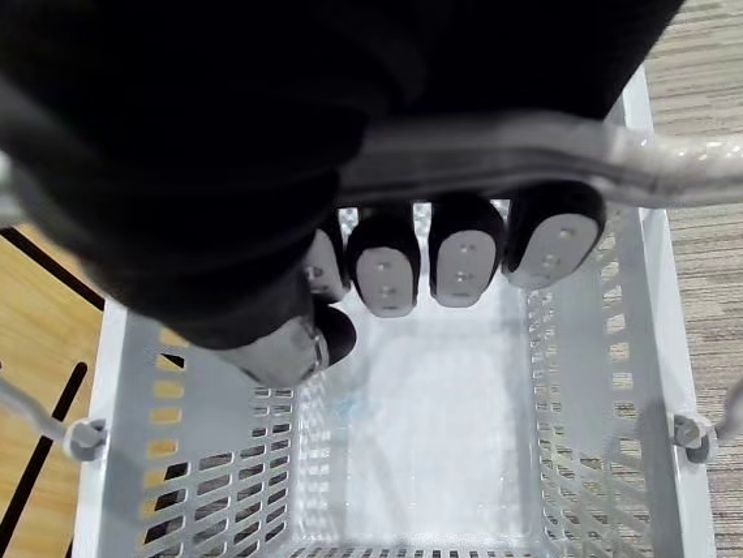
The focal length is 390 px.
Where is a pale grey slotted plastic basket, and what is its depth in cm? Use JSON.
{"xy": [485, 466], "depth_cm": 33.5}
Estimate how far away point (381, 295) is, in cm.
10.4
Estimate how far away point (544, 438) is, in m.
0.327
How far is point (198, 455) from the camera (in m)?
0.231
